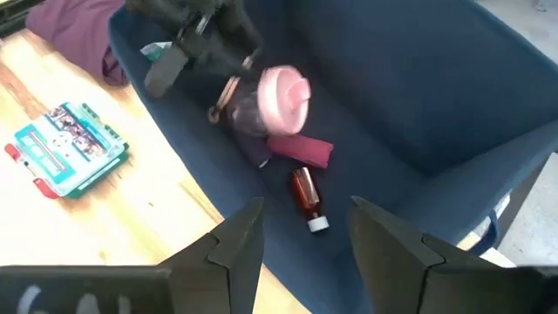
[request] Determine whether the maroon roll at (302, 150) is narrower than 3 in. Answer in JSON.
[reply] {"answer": true}
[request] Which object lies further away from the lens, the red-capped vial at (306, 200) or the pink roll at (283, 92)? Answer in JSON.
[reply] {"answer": "red-capped vial"}
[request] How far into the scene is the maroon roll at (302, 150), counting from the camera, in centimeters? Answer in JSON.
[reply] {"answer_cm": 47.1}
